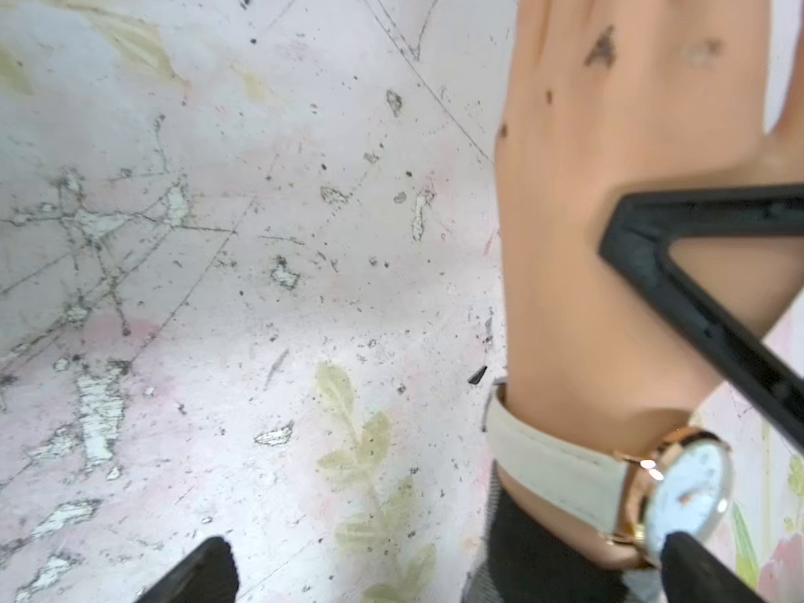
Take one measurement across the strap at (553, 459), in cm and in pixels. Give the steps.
Actual size: about 1.6 cm
Opposite edges: (533, 492), (565, 441)
Size in pixels = sqrt((565 - 533)^2 + (492 - 441)^2) = 60 px
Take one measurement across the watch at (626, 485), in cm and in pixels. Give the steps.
Actual size: about 6.7 cm
Opposite edges: (492, 454), (727, 509)
Size in pixels = sqrt((727 - 492)^2 + (509 - 454)^2) = 241 px
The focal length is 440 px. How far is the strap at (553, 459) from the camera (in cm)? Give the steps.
Depth = focal length * actual size / size in pixels = 440 * 1.6 / 60 = 11.7 cm
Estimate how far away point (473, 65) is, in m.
0.219
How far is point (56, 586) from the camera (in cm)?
15.6
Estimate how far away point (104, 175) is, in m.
0.158
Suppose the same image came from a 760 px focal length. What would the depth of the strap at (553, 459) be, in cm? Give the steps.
Depth = focal length * actual size / size in pixels = 760 * 1.6 / 60 = 20.3 cm
